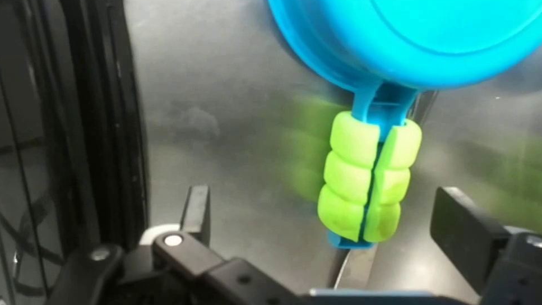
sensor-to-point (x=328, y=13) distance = 14cm
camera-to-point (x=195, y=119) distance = 18cm
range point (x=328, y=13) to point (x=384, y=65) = 3cm
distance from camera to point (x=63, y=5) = 14cm
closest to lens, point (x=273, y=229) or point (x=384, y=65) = point (x=384, y=65)
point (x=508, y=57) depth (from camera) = 15cm
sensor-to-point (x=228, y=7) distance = 17cm
